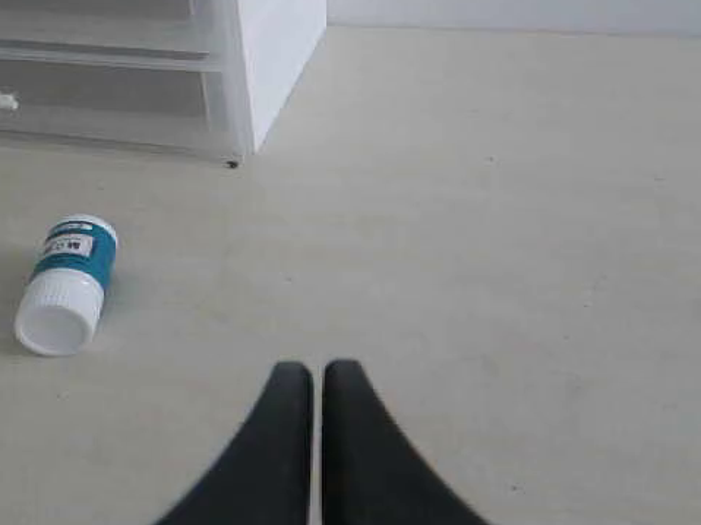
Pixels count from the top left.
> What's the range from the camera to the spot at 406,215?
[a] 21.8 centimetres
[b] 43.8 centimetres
b
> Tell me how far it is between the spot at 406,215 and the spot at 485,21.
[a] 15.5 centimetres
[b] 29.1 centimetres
b
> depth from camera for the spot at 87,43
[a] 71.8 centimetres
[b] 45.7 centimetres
b
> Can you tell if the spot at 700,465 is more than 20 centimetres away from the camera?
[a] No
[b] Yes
b
